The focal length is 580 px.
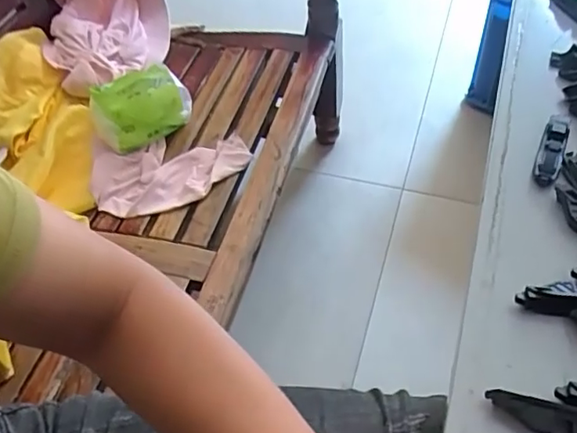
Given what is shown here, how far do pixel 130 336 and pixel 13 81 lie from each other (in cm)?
79.4

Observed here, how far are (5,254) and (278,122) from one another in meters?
0.676

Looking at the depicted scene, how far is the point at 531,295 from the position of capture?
36.6 cm

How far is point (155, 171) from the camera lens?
0.855m

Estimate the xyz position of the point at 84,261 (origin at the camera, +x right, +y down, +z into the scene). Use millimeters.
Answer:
(-108, 24, 312)

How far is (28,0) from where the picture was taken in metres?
1.067

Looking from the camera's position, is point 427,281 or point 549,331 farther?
point 427,281

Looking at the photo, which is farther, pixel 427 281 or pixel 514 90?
pixel 427 281

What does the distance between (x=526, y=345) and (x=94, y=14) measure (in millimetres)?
1192

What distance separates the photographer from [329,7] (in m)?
1.070

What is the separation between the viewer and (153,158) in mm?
889

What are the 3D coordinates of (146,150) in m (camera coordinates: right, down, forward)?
(-0.214, -0.100, 0.888)

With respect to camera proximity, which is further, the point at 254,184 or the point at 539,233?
the point at 254,184

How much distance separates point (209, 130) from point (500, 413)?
0.698m

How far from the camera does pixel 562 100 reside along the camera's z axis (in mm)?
492

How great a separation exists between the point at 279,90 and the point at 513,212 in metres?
0.604

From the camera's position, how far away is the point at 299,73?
0.972 meters

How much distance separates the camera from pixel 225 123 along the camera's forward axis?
94.0cm

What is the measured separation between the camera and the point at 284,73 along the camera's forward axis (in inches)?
38.78

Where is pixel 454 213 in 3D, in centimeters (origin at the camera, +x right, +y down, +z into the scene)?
(28.8, -0.5, 98.2)

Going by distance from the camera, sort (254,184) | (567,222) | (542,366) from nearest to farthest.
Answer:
1. (542,366)
2. (567,222)
3. (254,184)

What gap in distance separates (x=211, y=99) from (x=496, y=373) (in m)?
0.775

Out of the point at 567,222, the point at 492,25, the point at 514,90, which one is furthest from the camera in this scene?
the point at 492,25
